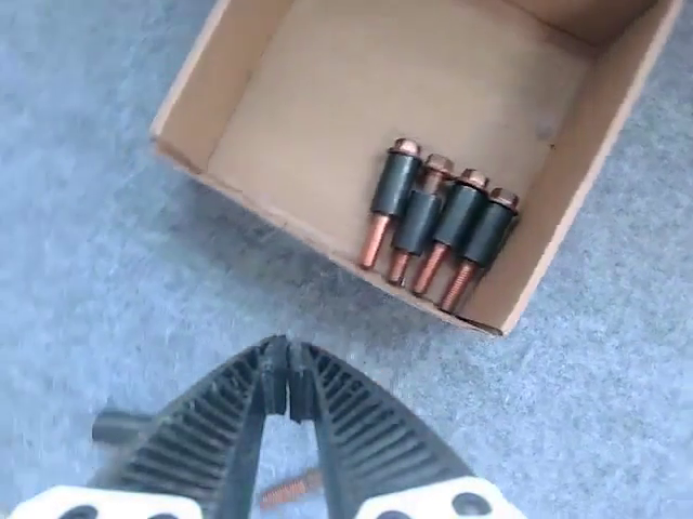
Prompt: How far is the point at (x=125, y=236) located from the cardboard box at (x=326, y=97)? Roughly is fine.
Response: 0.15 m.

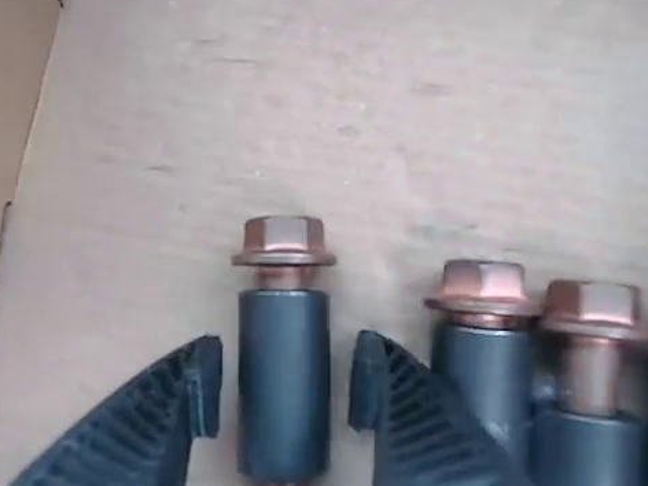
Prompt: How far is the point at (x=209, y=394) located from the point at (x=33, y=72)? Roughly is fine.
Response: 0.10 m.

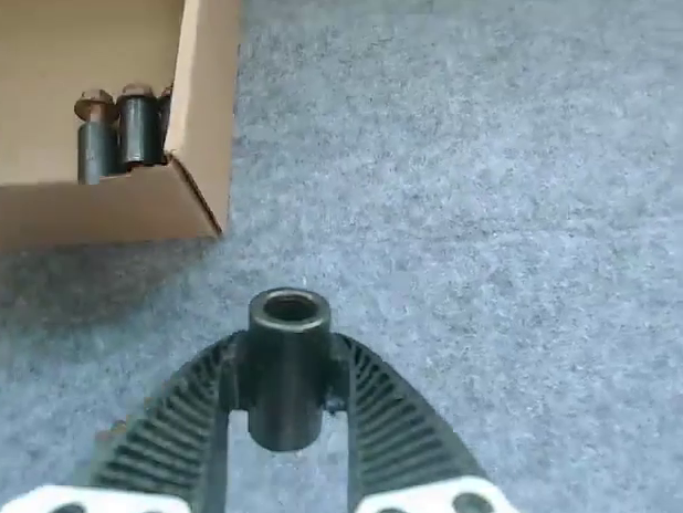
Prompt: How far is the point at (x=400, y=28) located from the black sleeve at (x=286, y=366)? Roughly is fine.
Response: 0.22 m.

